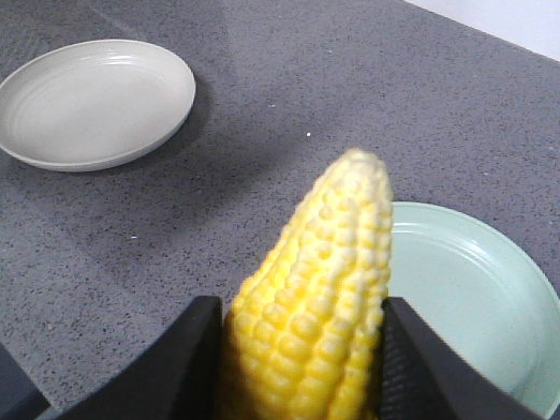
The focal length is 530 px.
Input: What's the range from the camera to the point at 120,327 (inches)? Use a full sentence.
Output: Measured from the camera, the point at 120,327 is 15.2 in away.
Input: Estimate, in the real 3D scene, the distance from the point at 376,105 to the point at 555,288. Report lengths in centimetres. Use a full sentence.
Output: In the real scene, the point at 376,105 and the point at 555,288 are separated by 24.9 cm, point to point.
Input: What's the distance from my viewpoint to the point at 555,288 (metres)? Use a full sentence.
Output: The point at 555,288 lies at roughly 0.391 m from the camera.
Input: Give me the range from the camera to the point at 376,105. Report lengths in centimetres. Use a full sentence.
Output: The range from the camera to the point at 376,105 is 54.3 cm.
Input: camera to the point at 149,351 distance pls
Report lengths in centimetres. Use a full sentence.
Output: The point at 149,351 lies at roughly 9.1 cm from the camera.
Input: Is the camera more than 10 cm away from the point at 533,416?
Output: No.
